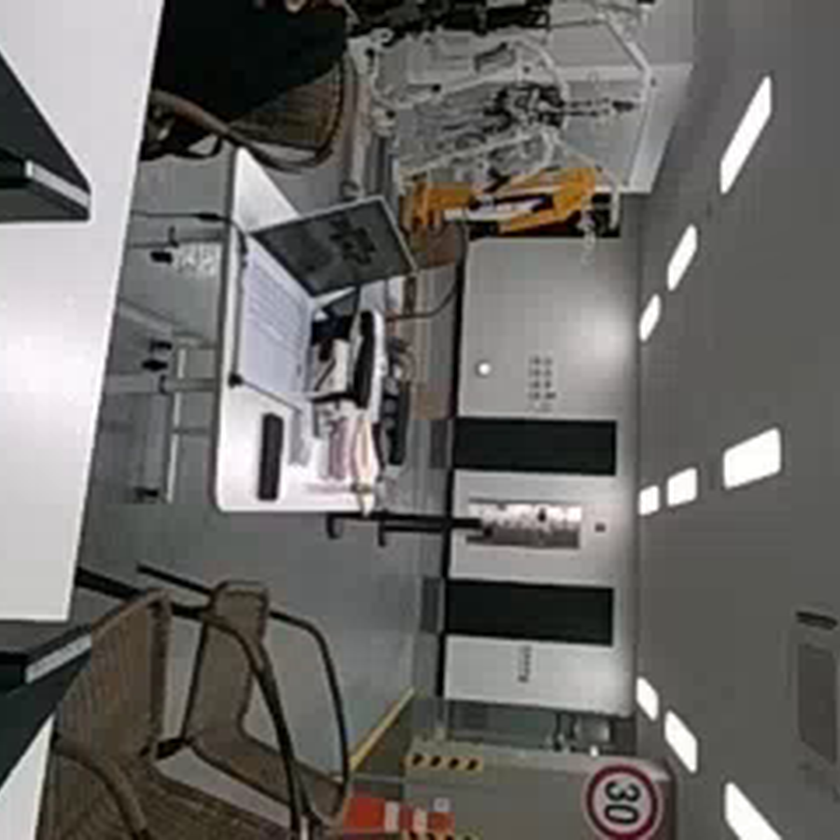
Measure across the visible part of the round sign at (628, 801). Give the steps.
Actual size ≈ 41.7 cm
Edges: (586, 801), (659, 801)
Size in pixels = 659 − 586 = 73 px
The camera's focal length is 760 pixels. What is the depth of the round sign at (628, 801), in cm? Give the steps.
Depth = focal length × actual size ÷ size in pixels = 760 × 41.7 ÷ 73 = 434.1 cm
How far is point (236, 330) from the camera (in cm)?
121.1
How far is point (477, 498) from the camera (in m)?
8.606
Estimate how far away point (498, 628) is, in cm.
870.5
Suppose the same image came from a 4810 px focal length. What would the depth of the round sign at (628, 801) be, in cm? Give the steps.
Depth = focal length × actual size ÷ size in pixels = 4810 × 41.7 ÷ 73 = 2747.6 cm
